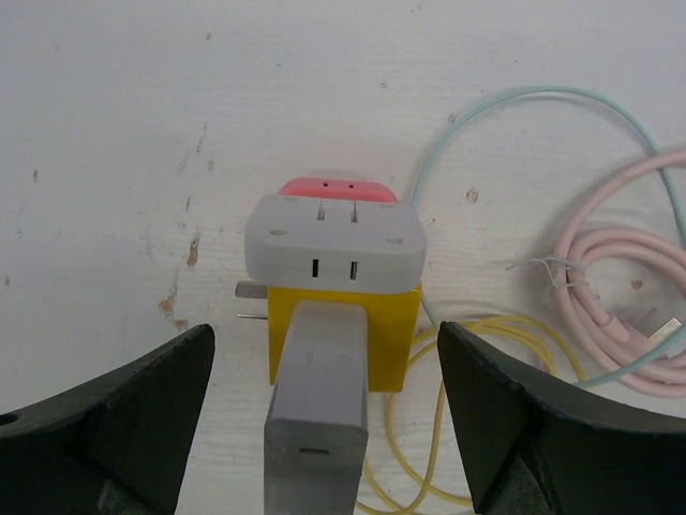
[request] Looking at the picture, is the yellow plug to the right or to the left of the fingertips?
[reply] right
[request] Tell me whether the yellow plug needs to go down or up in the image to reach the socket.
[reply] up
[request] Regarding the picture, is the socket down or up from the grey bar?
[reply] up
